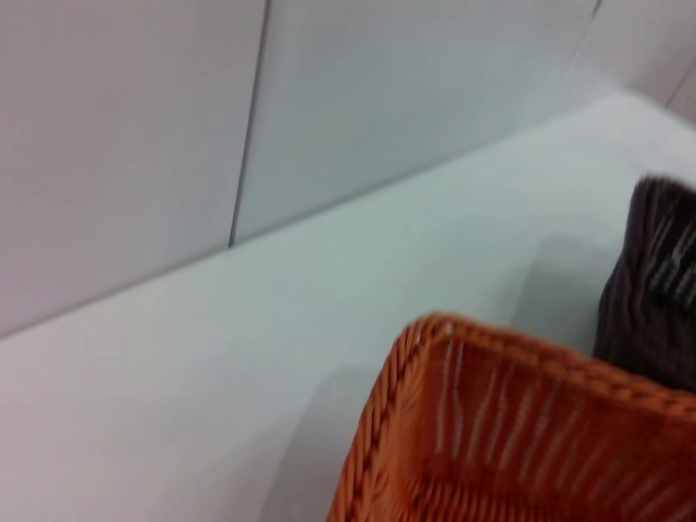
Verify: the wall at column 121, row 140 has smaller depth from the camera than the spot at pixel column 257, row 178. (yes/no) Yes.
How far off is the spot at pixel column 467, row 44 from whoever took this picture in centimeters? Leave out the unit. 54.6
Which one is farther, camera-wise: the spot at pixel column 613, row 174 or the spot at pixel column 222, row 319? spot at pixel column 613, row 174
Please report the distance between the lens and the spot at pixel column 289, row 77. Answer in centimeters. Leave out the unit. 42.4
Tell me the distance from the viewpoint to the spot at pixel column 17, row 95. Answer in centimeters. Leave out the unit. 30.1
